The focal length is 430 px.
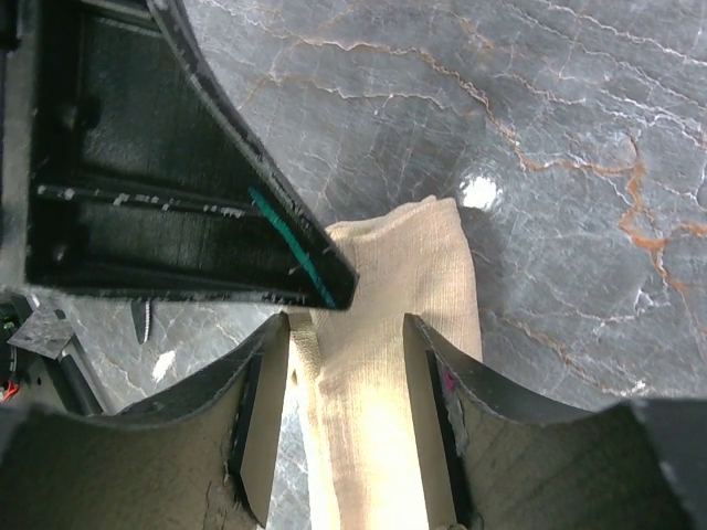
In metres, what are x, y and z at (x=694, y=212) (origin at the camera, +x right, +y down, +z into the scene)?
(0.114, -0.018, 0.142)

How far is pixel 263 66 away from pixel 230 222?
5.90 inches

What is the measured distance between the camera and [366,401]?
6.79 inches

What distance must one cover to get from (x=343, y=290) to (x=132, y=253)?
5.6 centimetres

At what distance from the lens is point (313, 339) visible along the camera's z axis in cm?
17.0

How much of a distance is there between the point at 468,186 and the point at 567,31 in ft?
0.214

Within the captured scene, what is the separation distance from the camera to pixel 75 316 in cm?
32.0

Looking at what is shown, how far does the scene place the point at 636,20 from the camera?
0.148 meters

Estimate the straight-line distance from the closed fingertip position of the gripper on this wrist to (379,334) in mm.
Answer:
25

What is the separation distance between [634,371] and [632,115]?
9.0 centimetres

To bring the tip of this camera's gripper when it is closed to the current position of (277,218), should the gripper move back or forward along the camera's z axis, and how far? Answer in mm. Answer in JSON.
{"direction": "back", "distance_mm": 36}

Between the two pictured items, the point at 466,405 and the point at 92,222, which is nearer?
the point at 466,405

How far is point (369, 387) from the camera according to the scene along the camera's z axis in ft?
0.563

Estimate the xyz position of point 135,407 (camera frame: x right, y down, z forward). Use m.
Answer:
(-0.038, 0.025, 0.076)

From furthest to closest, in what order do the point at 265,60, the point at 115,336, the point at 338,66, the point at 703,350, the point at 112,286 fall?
the point at 115,336
the point at 265,60
the point at 338,66
the point at 703,350
the point at 112,286

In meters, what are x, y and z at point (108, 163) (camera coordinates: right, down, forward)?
(-0.056, -0.024, 0.099)

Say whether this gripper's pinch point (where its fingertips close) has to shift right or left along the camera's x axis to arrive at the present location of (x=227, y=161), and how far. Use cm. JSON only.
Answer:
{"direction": "left", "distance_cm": 2.8}

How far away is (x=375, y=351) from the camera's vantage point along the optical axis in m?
0.170

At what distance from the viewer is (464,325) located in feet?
0.540

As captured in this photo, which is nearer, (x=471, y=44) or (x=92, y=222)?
(x=92, y=222)

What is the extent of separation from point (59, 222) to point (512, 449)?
0.100m

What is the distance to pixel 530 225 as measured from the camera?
6.56 inches

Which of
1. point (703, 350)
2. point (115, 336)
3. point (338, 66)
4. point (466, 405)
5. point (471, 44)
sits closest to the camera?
point (466, 405)

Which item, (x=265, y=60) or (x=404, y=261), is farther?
(x=265, y=60)

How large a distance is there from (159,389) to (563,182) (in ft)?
0.845

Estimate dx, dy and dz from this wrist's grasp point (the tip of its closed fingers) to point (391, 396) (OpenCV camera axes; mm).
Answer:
(18, 31, 22)

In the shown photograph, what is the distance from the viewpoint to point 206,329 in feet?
0.831
